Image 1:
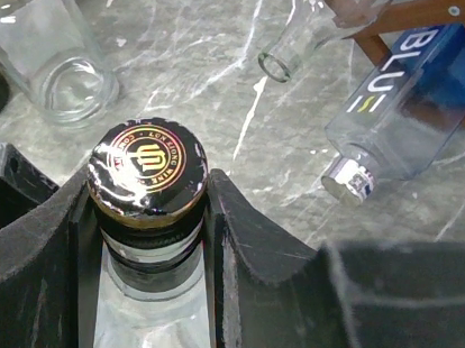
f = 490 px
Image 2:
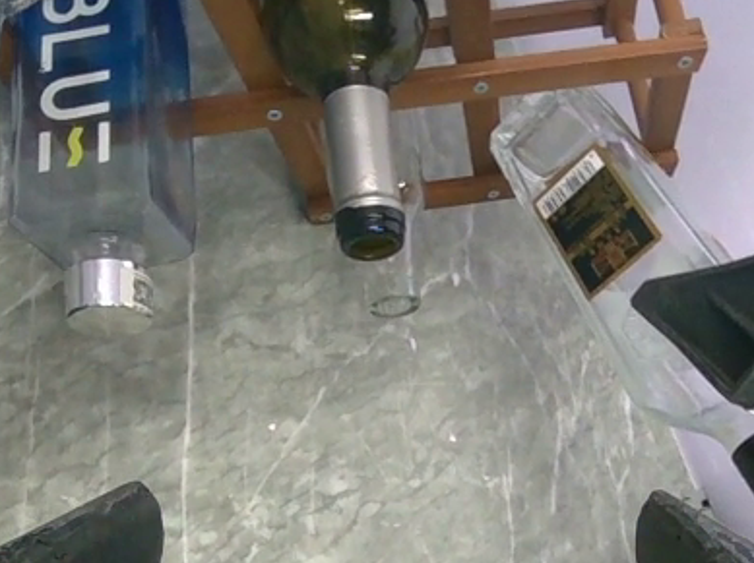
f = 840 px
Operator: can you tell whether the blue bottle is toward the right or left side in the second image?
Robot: Left
